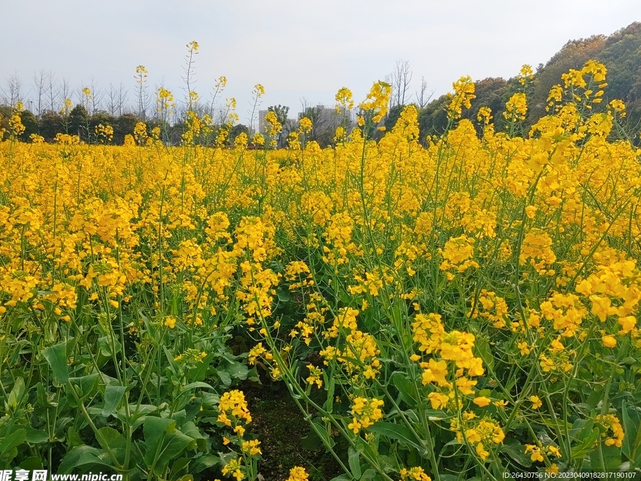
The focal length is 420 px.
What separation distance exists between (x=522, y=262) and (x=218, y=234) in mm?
1596

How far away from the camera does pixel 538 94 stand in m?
17.6

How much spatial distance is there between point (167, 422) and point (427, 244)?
2216 millimetres

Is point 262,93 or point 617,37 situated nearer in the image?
point 262,93

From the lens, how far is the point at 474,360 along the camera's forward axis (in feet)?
3.55

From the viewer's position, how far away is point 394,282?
103 inches

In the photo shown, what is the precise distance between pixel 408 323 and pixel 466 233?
943mm

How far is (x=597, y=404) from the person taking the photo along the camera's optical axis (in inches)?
78.9

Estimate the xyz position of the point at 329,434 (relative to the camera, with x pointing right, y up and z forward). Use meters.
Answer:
(0.04, -0.94, 2.05)

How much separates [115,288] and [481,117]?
5.04 metres

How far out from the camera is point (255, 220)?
1.83 m

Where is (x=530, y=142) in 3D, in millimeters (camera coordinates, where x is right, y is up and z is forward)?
(1530, 716, 3069)

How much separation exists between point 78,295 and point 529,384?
260 centimetres

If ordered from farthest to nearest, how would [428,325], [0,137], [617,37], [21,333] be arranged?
[617,37], [0,137], [21,333], [428,325]

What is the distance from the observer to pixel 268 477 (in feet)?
7.66

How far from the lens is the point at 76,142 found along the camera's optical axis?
29.2 feet

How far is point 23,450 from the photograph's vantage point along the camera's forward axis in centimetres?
198

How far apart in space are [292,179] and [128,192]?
1781 mm

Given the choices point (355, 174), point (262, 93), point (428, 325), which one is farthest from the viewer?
point (262, 93)

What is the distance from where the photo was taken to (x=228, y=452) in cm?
237

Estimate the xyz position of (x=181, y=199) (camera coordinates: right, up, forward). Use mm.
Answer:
(-1067, 311, 3206)

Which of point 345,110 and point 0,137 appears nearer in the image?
point 345,110

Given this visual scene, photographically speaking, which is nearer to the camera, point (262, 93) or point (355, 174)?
point (355, 174)
